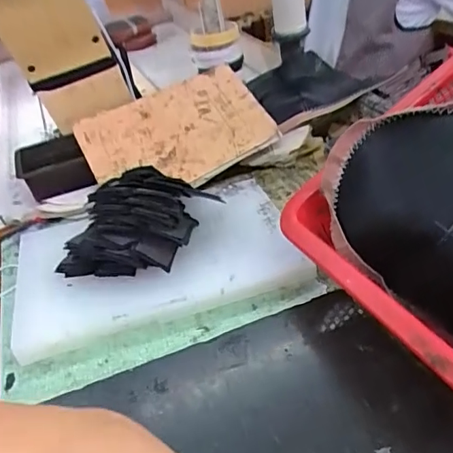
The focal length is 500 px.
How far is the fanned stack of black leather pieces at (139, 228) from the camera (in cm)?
56.2
